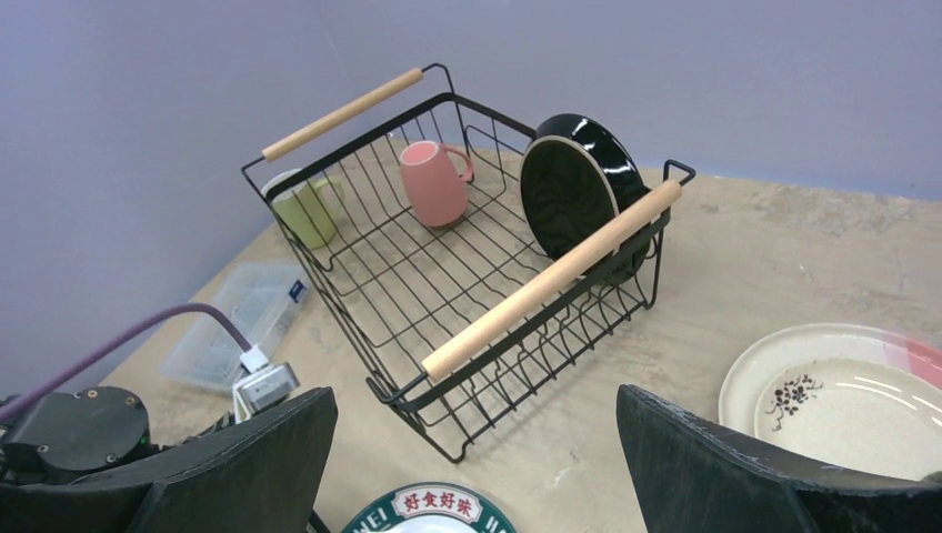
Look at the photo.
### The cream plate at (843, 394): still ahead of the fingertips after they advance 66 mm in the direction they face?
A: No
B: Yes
B

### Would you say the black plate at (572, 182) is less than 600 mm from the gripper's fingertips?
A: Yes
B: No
A

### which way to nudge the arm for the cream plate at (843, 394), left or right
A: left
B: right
B

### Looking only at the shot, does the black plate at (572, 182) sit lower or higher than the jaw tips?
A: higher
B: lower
A

